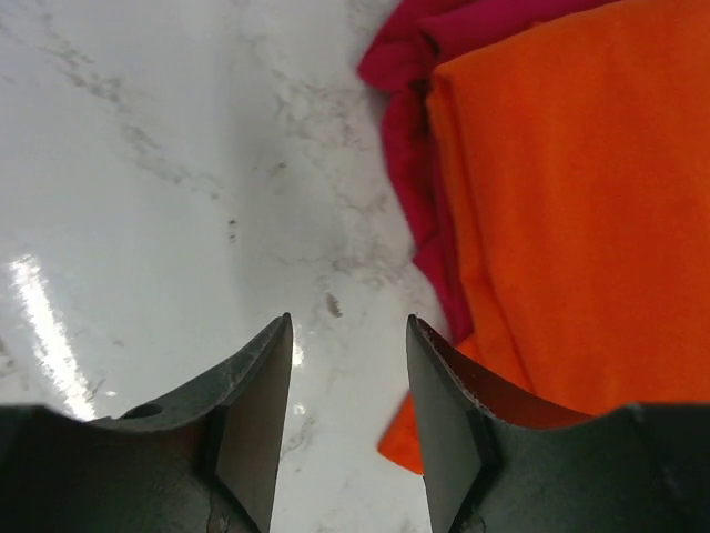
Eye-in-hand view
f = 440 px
What's the camera depth reading for pixel (x=679, y=73)? around 0.154 meters
How far does the crimson shirt at (x=405, y=68) sit from pixel (x=521, y=366)? around 0.128 meters
Less than 0.2 meters between the lens and the crimson shirt at (x=405, y=68)? True or false? true
please estimate depth for pixel (x=609, y=285) around 0.180 meters
What distance separates pixel (x=521, y=366) from the camera? around 0.181 meters
